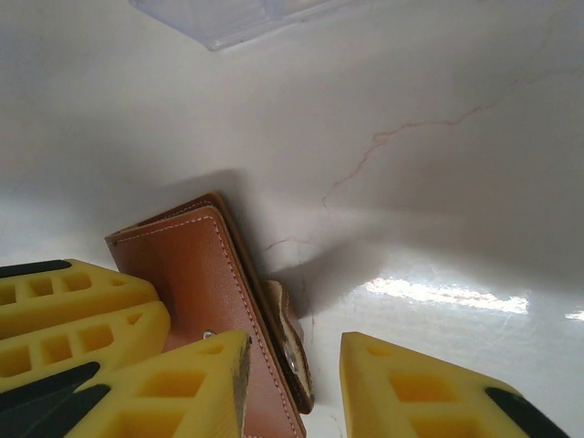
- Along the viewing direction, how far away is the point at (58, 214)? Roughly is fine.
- ~0.21 meters
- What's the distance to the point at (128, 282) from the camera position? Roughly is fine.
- ~0.15 meters
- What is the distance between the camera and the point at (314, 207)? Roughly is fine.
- ~0.13 meters
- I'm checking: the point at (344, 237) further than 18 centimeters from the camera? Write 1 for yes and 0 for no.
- 0
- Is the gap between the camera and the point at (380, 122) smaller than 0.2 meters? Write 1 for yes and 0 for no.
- 1
